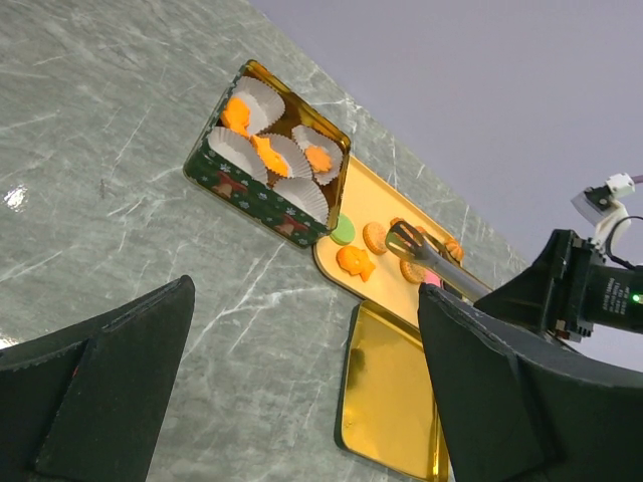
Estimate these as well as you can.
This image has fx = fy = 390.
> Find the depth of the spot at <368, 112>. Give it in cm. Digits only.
72.1
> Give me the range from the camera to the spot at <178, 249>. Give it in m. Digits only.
0.369
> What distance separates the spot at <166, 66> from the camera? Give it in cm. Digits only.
44.8
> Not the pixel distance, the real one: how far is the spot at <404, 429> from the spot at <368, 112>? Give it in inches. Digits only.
20.8
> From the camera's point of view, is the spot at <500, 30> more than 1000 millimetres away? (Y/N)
N.
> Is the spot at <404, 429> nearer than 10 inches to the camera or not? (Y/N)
N.
